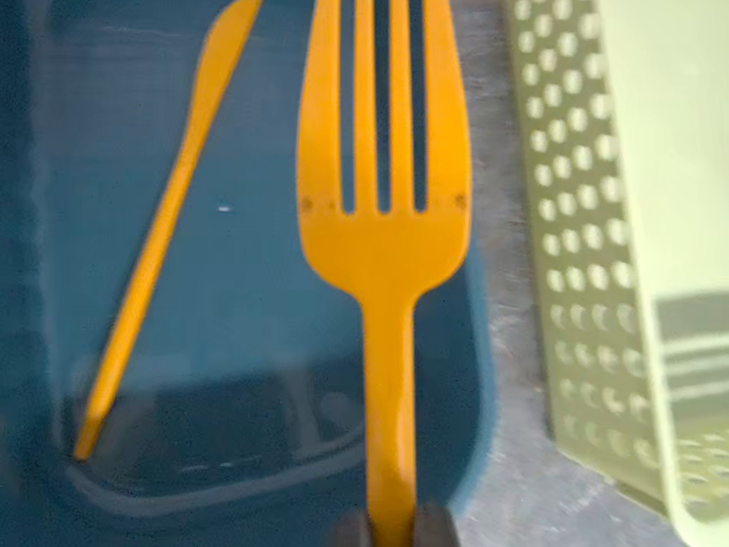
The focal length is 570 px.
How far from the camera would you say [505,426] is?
270 mm

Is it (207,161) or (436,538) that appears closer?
(436,538)

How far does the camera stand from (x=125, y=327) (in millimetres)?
224

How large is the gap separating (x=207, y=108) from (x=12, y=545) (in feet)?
0.508

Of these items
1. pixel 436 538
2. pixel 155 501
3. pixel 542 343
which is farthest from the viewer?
pixel 542 343

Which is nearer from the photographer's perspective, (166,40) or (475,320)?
(475,320)

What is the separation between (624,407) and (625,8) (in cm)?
19.9

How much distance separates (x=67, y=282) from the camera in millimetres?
222

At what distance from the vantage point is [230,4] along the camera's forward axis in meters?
0.241

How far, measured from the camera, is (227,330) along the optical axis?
0.779ft

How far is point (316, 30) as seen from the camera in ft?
0.299

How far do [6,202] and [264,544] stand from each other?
0.466 ft

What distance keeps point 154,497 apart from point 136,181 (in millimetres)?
114

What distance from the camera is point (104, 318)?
22.6cm

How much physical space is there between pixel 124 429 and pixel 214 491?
0.041 metres

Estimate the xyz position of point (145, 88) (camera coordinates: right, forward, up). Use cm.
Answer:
(-9.0, 23.2, 7.2)

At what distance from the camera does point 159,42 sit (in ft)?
0.767

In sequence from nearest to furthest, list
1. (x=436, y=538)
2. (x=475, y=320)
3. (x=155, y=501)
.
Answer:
1. (x=436, y=538)
2. (x=475, y=320)
3. (x=155, y=501)

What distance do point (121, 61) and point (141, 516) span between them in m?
0.165

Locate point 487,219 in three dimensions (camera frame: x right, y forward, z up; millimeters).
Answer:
(59, 272, 25)

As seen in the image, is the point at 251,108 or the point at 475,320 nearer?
the point at 475,320

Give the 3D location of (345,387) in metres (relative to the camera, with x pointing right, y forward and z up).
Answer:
(-0.008, 0.248, -0.044)

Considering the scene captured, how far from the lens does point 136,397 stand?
0.228m
